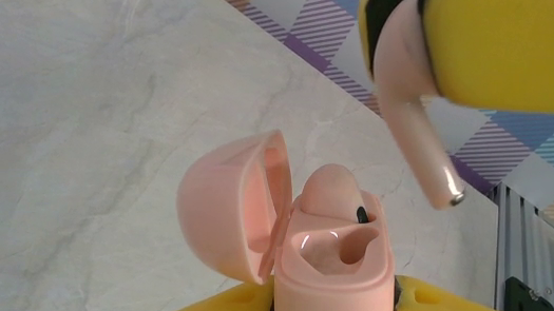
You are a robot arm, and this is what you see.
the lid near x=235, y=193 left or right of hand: Left.
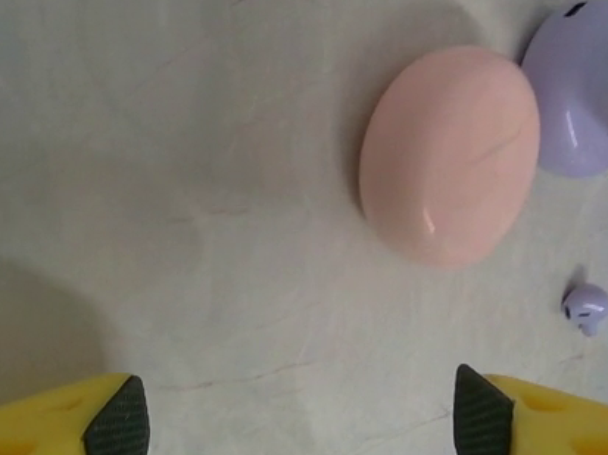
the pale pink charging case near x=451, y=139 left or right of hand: Right.
